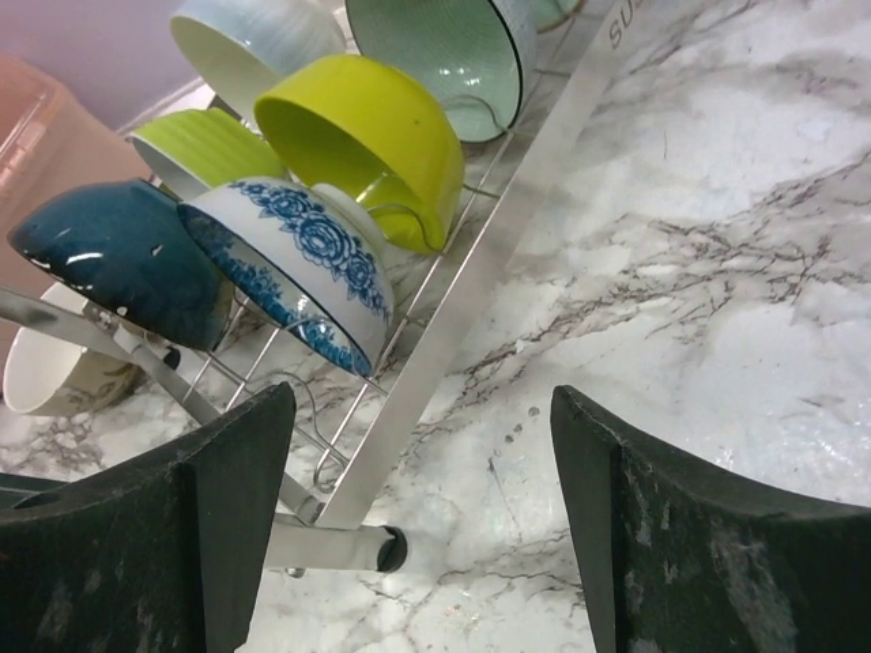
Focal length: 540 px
Where is the blue-and-white floral bowl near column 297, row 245 left-right relative to the gripper fingers, and how far? A rough figure will do.

left by 2 in

the depth at the blue-and-white floral bowl? A rough figure will do.

approximately 8 in

